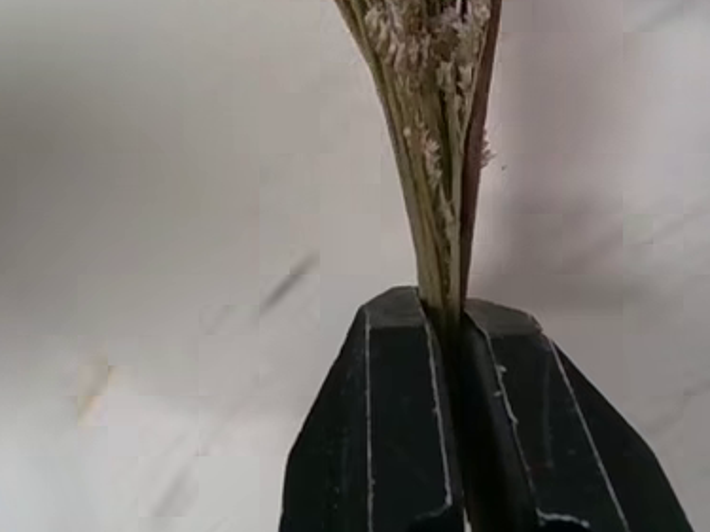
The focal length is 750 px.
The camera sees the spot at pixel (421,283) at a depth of 3.5 in.
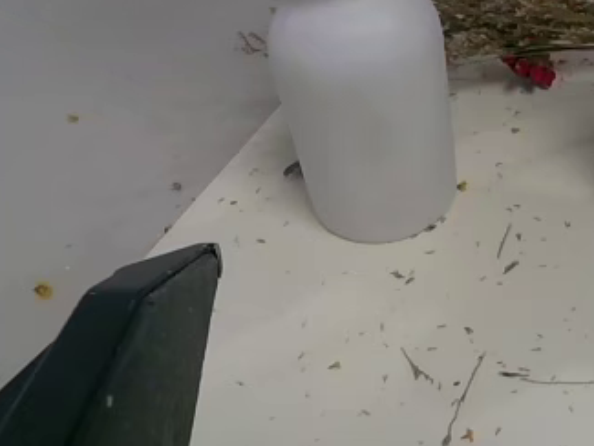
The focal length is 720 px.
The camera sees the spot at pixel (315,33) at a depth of 10.8 in.
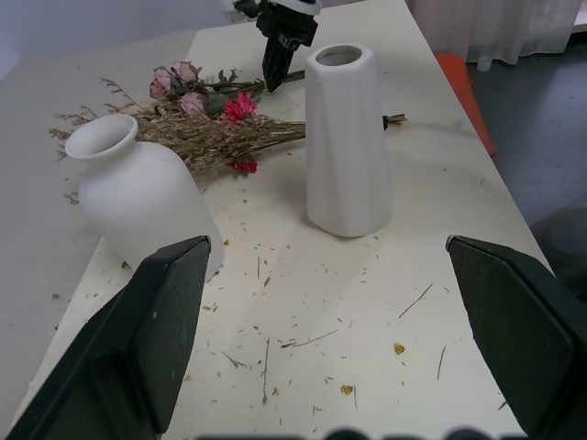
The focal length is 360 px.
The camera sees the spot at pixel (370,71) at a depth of 8.7 in.
